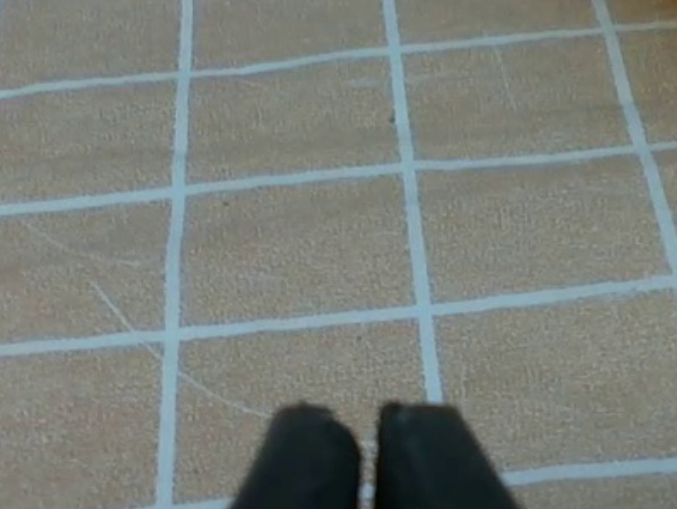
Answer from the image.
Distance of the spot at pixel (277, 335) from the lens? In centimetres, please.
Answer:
Depth: 28.4 centimetres.
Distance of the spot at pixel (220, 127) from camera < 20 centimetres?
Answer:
No.
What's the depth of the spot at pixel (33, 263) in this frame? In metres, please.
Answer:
Maybe 0.301 metres.
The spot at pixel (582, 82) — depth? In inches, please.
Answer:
I'd say 12.9 inches.
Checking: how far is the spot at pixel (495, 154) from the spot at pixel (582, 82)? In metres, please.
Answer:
Somewhere around 0.029 metres.
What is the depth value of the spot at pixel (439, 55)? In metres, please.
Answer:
The camera is 0.337 metres from the spot at pixel (439, 55).
